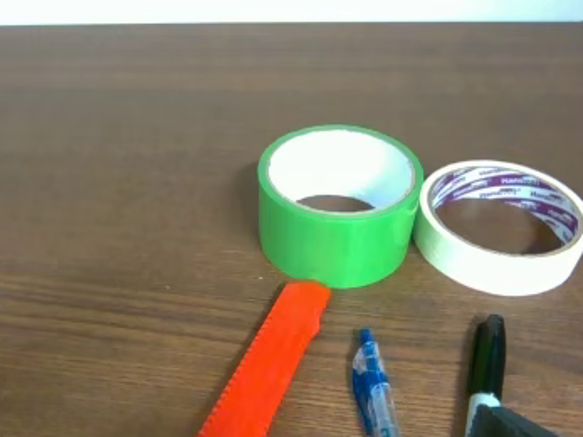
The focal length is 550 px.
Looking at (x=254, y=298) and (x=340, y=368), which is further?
(x=254, y=298)

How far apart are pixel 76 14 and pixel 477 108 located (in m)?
0.431

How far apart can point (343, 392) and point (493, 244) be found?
0.139m

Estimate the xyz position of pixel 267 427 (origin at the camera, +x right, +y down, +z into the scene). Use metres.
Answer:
(-0.011, 0.091, 0.236)

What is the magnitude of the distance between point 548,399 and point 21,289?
0.279 metres

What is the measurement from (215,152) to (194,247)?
10.3 cm

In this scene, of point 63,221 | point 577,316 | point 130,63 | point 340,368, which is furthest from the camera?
point 130,63

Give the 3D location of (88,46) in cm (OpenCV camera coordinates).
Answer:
(-21.5, -18.2, 55.3)

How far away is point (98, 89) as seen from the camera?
480mm

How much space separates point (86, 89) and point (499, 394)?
1.341ft

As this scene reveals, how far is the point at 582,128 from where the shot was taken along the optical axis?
437 millimetres

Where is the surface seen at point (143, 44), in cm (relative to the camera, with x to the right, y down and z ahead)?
(-15.5, -18.1, 55.5)

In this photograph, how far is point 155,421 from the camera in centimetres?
24.3

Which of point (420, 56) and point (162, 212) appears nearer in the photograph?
point (162, 212)

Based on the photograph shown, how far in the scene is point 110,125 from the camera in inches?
17.14

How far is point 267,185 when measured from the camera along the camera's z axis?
0.298m

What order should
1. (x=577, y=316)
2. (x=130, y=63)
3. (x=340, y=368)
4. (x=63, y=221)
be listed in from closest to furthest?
(x=340, y=368), (x=577, y=316), (x=63, y=221), (x=130, y=63)

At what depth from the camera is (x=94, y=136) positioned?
0.422 metres

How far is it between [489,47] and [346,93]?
159mm

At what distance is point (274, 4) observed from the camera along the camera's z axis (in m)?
0.580

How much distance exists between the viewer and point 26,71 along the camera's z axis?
1.675 ft

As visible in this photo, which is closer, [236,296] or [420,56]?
[236,296]

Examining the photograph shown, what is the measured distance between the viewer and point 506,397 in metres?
0.263
